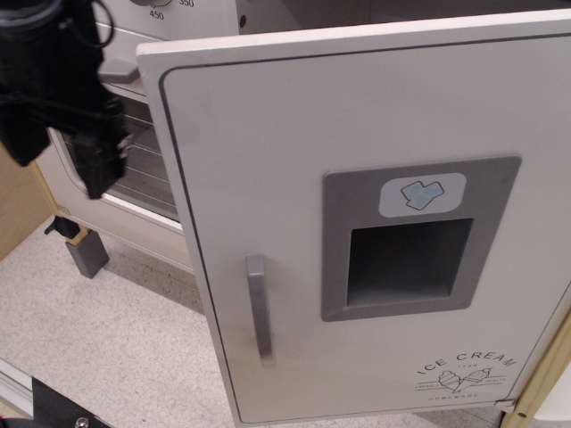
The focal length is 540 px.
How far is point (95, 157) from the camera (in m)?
0.281
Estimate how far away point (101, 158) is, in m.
0.285
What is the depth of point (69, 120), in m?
0.286
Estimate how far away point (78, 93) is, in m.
0.273
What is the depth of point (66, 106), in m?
0.267
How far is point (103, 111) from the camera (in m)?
0.265
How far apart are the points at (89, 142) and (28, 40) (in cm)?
5.4
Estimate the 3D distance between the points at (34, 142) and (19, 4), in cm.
11.2
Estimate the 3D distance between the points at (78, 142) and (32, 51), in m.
0.048
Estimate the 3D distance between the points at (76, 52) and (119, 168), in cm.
7.1
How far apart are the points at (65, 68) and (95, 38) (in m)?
0.025
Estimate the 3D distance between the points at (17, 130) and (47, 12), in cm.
9.6
